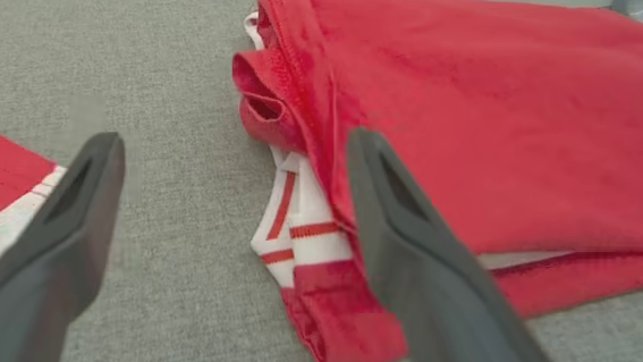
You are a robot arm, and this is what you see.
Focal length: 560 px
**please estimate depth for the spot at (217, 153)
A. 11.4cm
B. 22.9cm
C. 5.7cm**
B

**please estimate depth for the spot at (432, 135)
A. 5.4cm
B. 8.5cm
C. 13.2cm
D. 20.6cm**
D

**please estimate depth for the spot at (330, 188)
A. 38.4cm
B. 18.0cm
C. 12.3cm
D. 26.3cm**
B

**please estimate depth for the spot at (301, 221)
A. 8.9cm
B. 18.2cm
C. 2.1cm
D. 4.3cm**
B

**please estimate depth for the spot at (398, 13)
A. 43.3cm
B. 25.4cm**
B

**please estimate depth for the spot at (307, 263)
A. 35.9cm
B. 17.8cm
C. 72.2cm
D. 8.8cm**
B

